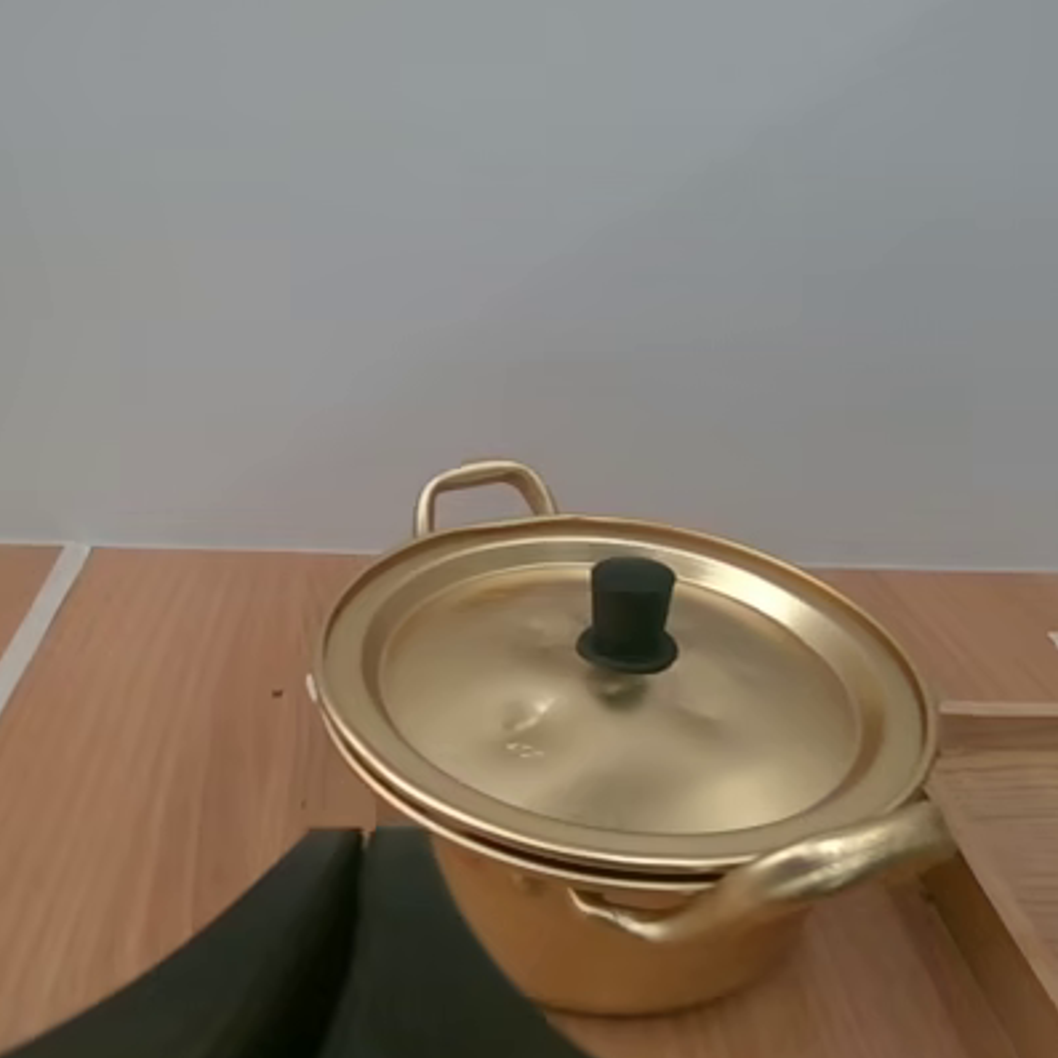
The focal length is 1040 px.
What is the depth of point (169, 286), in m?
0.425
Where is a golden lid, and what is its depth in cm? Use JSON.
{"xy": [782, 715], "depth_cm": 27.3}
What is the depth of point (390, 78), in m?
0.389
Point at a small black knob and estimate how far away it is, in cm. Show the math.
Pixel: (624, 611)
Opposite edges: (627, 555), (627, 672)
Span in pixels = 672 - 555 = 117 px
Physical span ≈ 3.2 cm
Distance from the camera = focal length * physical span / span in pixels = 1040 * 3.2 / 117 = 28.4 cm
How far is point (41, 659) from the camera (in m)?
0.401
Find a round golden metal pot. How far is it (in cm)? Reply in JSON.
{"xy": [635, 952], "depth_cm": 24.5}
